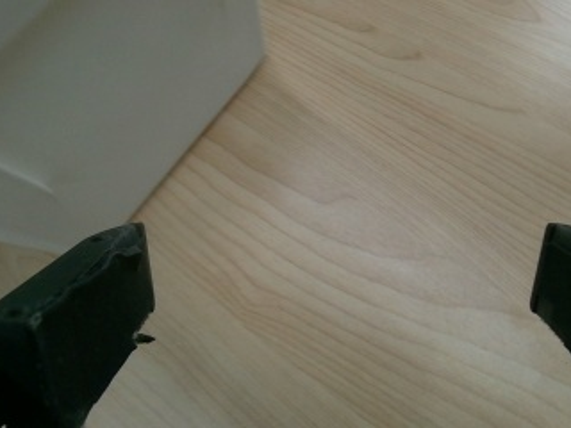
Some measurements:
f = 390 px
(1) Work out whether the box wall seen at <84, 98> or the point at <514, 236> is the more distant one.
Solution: the point at <514, 236>
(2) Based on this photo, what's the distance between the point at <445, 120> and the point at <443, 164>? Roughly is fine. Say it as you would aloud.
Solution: three centimetres
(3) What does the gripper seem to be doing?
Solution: hovering open, holding nothing
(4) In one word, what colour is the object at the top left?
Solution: white
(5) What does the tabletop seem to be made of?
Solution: light wood or wood laminate
